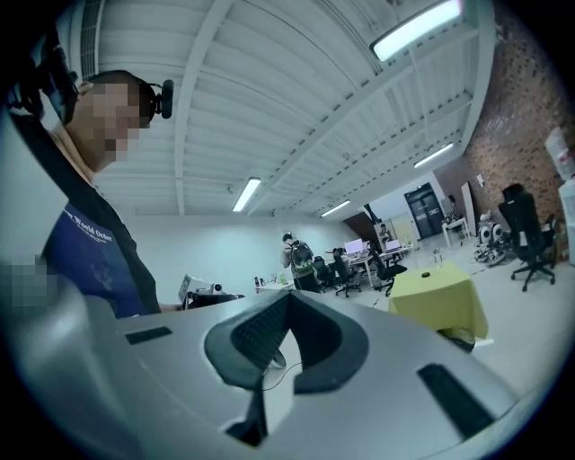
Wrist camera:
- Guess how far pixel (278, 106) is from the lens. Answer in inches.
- Around 51.6in.
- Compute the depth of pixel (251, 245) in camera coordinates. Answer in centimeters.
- Around 352.4cm.
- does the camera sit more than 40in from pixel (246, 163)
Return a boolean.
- True
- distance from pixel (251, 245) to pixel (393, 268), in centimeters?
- Around 336.2cm.
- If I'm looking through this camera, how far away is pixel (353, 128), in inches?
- Around 70.2in.
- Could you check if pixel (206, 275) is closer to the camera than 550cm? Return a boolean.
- True
